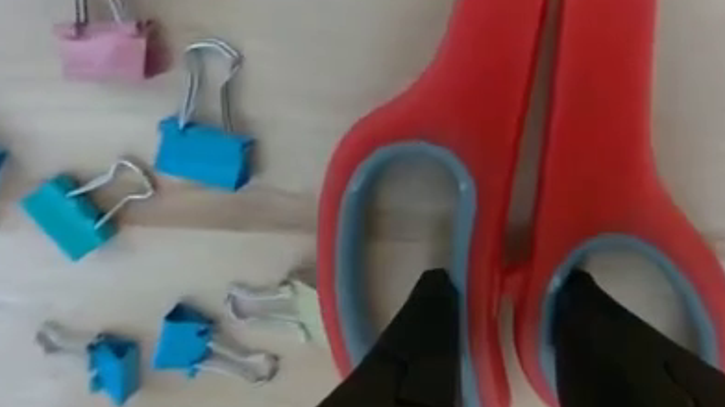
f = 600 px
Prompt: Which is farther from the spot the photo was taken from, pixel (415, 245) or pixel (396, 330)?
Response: Pixel (415, 245)

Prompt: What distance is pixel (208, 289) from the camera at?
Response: Roughly 12.0 centimeters

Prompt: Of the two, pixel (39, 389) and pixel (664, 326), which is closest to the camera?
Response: Pixel (664, 326)

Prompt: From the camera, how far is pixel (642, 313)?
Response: Roughly 9.6 centimeters

